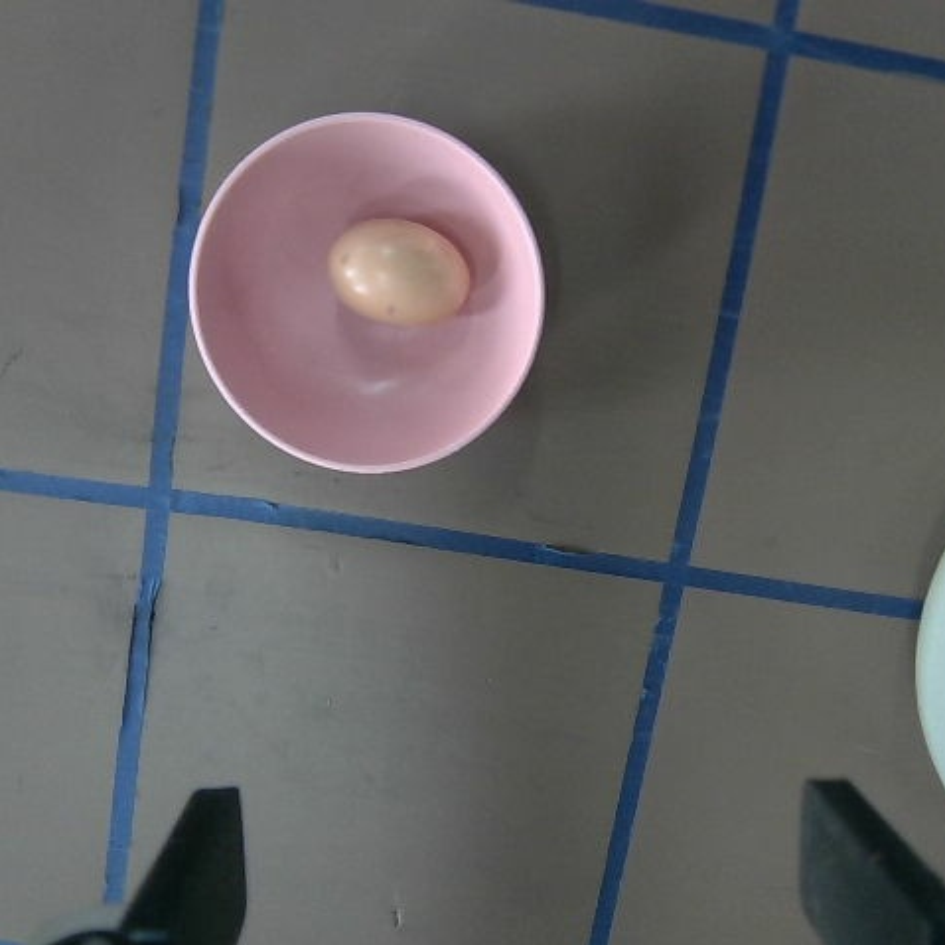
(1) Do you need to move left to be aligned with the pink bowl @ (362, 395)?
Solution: Yes.
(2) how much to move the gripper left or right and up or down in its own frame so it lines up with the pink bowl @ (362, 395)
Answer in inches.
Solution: Left: 1.9 in / up: 2.7 in.
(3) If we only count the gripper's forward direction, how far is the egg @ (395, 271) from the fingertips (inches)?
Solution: 8.4 in.
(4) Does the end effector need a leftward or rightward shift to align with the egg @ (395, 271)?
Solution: Left.
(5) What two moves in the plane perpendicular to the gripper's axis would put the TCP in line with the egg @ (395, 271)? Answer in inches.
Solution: Left: 1.2 in / up: 4.6 in.
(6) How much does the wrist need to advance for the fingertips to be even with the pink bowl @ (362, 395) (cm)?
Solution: 24.3 cm.
